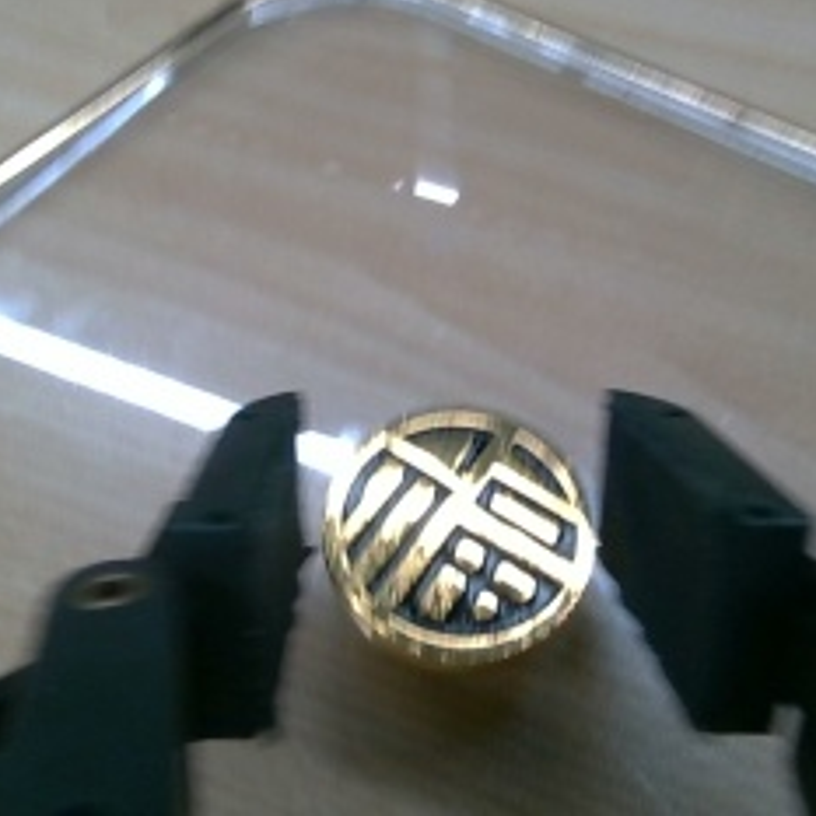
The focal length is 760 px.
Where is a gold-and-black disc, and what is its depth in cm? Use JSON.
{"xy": [457, 541], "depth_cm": 9.0}
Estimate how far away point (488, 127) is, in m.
0.174
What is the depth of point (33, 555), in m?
0.120
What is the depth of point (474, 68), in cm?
18.5
